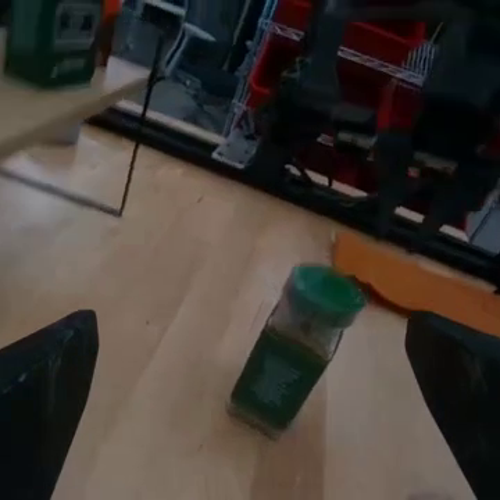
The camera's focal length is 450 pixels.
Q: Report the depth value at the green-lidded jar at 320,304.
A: 0.241m.
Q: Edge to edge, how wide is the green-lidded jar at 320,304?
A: 0.042m.
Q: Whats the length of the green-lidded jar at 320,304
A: 0.114m.
